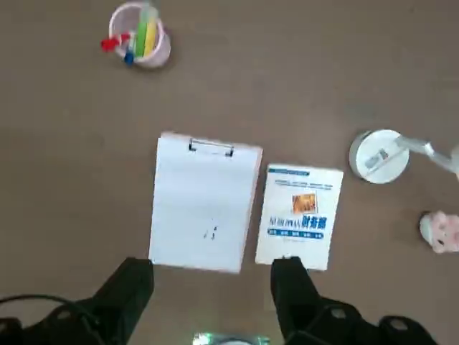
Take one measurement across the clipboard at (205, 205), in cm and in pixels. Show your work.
True size: about 22.2 cm
Edge pixels: (153, 197), (250, 212)
Apparent size = sqrt((250 - 153)^2 + (212 - 197)^2) = 98 px
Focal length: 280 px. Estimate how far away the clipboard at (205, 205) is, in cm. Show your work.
Distance = focal length * true size / apparent size = 280 * 22.2 / 98 = 63.4 cm
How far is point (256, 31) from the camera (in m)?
0.559
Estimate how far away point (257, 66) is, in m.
0.574
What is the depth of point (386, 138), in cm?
58.2
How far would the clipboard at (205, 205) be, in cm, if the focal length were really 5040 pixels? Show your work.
Distance = focal length * true size / apparent size = 5040 * 22.2 / 98 = 1141.7 cm
